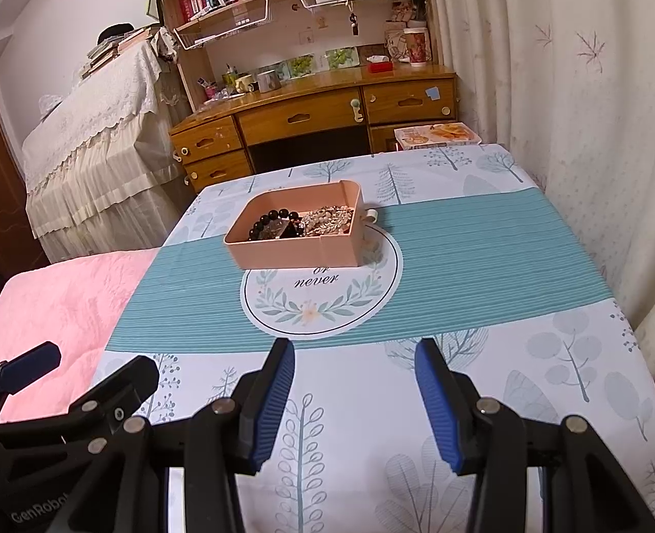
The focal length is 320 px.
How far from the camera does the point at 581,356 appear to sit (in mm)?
212

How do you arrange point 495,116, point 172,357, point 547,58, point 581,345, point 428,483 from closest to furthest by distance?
1. point 428,483
2. point 581,345
3. point 172,357
4. point 547,58
5. point 495,116

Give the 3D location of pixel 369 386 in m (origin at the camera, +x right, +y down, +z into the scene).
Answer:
(0.036, 0.106, 0.260)

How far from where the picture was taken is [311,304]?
34.8cm

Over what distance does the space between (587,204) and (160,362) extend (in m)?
0.661

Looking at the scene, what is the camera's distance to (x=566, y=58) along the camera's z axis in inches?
11.09

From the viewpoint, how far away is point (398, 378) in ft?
0.848

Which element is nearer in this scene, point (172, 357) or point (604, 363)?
point (604, 363)

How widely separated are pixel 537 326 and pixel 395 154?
1.458 feet

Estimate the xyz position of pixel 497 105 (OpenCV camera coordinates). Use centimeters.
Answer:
(46.2, -44.8, 68.8)

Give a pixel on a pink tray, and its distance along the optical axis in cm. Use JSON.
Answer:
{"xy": [297, 257], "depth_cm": 38.6}

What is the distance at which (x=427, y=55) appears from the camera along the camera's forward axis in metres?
1.027

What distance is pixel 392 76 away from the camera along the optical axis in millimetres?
953

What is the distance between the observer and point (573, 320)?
24.0cm

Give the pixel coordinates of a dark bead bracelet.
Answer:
(266, 221)

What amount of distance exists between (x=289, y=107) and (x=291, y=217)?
0.810 m

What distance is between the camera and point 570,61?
275 mm

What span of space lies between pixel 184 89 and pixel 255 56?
1.362 feet

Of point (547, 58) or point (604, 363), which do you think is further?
point (547, 58)
